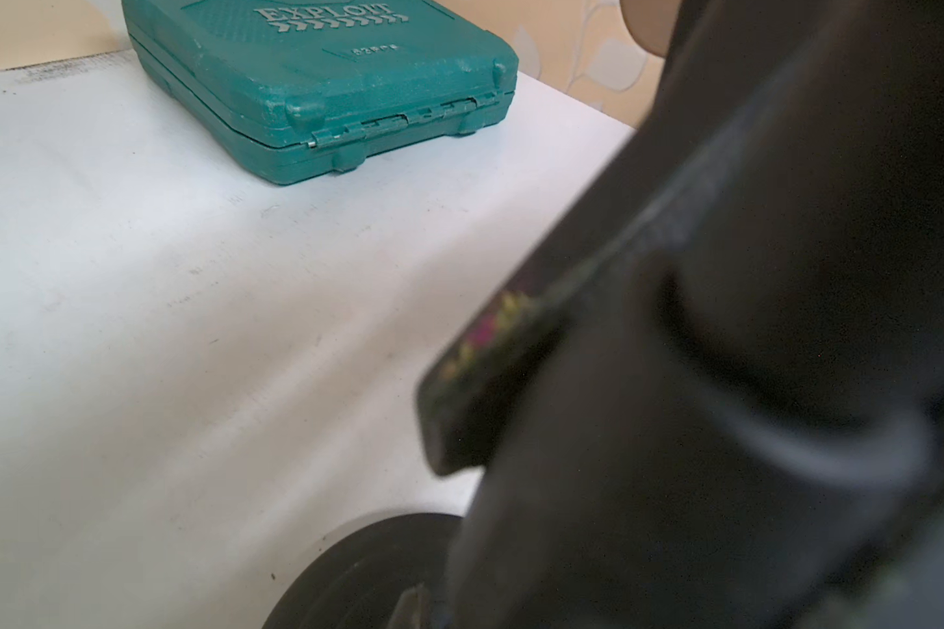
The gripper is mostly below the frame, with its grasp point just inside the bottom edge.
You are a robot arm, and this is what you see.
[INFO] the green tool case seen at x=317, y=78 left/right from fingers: 9.5 centimetres left
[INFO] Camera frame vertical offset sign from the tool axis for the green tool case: up
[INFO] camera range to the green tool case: 26.3 centimetres
